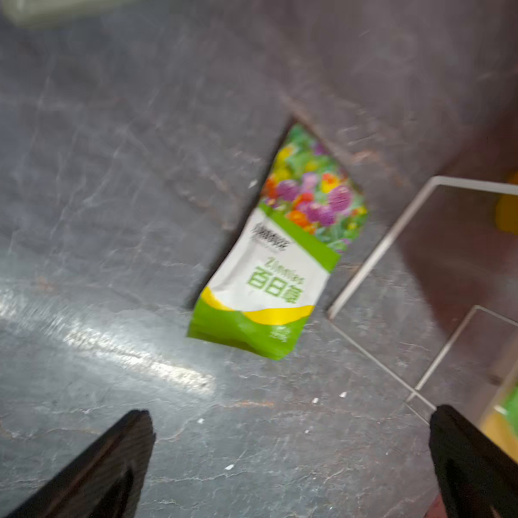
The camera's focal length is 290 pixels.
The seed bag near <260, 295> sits 25.8cm from the camera.
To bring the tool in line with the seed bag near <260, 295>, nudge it left.
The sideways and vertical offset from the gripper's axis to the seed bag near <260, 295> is 2.7cm to the left and 5.7cm down.
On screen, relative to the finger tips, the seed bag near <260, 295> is higher.
